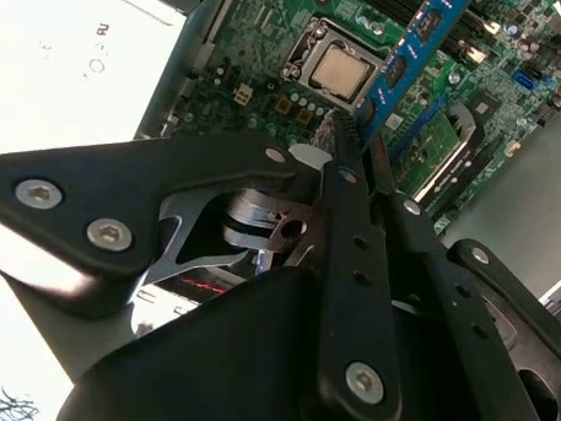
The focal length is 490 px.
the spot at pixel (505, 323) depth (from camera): 105 mm
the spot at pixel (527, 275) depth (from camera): 315 mm
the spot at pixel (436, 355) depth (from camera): 84 mm
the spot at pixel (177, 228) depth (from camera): 100 mm
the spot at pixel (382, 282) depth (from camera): 88 mm
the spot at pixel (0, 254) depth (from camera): 76 mm
